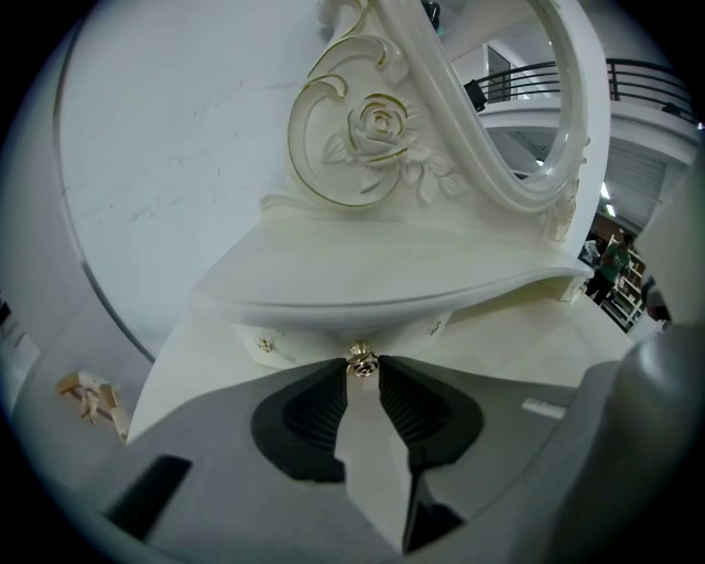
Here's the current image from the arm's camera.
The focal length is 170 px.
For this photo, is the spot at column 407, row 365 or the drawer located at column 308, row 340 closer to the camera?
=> the spot at column 407, row 365
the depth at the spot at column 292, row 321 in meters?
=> roughly 0.082 m
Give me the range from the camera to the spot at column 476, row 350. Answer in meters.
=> roughly 0.176 m
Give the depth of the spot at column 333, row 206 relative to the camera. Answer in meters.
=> roughly 0.169 m
